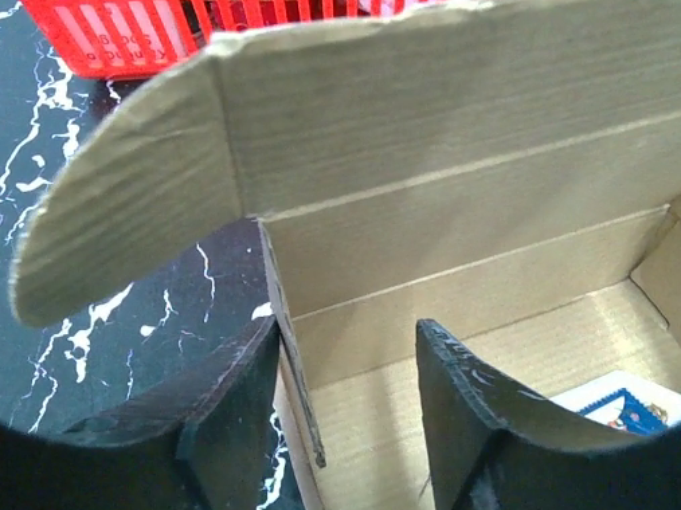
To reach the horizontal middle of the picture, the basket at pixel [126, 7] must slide right.
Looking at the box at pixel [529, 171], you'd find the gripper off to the left in this shot.
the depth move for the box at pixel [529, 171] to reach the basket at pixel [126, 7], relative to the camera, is farther
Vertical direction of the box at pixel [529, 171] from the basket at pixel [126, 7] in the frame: down
